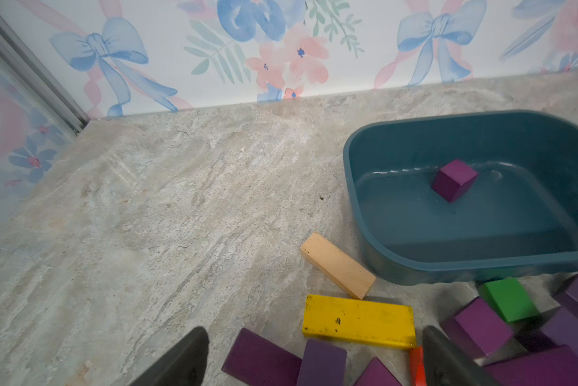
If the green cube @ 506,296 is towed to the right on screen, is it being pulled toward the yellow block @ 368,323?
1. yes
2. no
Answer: 2.
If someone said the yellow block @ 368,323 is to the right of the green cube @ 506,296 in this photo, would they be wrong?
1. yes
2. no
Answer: 1.
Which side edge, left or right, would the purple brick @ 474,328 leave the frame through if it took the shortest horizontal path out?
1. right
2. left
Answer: 1.
